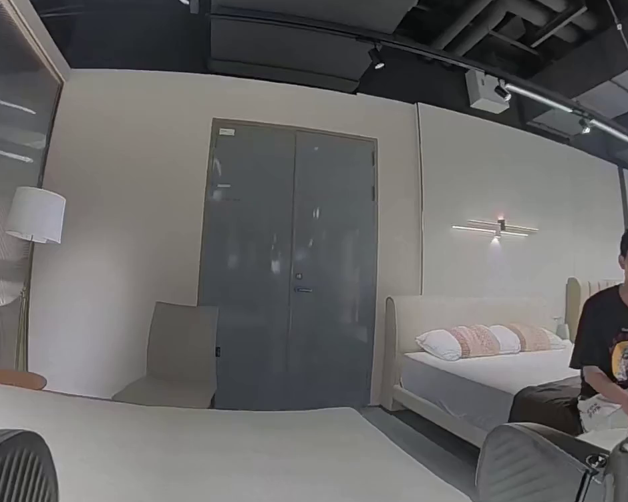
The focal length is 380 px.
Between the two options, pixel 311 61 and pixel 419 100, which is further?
pixel 419 100

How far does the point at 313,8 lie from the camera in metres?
2.199

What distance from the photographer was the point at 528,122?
3834 millimetres

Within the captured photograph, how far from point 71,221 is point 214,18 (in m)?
1.877

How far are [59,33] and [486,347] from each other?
463.0cm

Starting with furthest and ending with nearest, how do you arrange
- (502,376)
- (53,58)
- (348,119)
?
(348,119) > (53,58) > (502,376)

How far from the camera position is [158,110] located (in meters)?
2.817

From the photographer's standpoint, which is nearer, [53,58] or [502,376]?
[502,376]

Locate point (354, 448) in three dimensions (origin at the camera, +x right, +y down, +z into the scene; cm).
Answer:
(12.5, 56.3, 99.4)

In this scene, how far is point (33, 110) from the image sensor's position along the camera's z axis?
2205mm

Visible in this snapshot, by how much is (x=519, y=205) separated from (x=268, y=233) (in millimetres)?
2633

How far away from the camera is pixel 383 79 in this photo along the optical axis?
3432mm

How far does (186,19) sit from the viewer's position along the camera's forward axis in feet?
9.719

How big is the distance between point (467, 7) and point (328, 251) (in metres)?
2.509

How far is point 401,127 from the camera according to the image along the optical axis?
3.382 m

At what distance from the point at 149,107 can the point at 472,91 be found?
3.208 m

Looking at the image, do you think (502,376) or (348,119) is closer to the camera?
(502,376)

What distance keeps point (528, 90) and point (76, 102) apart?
390.3cm

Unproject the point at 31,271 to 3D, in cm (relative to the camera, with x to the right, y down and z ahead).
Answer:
(-220.1, 17.0, 242.4)

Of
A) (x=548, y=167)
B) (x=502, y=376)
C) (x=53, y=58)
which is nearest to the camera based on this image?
(x=502, y=376)

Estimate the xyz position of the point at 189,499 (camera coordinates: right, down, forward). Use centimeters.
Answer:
(-24.0, 50.8, 63.5)

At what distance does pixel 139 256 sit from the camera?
8.784 ft

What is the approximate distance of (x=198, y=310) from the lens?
6.509 feet
